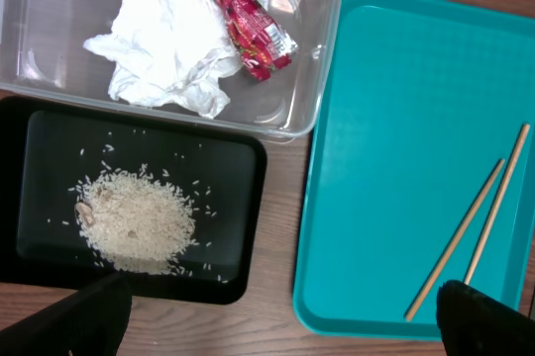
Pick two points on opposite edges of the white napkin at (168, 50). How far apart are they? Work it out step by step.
True span ≈ 15.4 cm
Endpoints: (94, 37), (241, 64)
Span in the image = √((241 - 94)² + (64 - 37)²) = 149 px
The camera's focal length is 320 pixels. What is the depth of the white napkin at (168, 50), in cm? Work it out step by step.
Distance = focal length · true span / span in the image = 320 · 15.4 / 149 = 33.1 cm
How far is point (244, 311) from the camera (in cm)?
39.6
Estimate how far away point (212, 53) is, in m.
0.33
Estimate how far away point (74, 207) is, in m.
0.36
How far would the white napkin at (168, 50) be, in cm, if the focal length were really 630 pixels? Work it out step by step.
Distance = focal length · true span / span in the image = 630 · 15.4 / 149 = 65.1 cm
